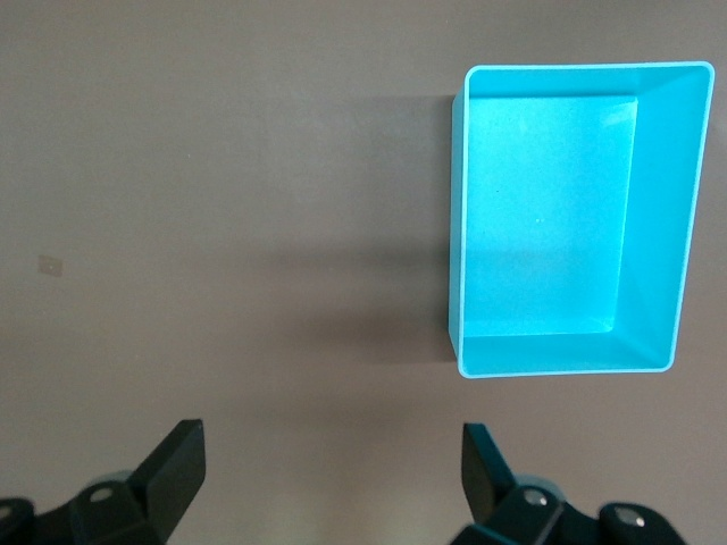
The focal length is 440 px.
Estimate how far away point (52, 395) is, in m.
0.583
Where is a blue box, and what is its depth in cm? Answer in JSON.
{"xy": [576, 159], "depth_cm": 52.8}
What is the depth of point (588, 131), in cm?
52.1
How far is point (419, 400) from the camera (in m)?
0.594
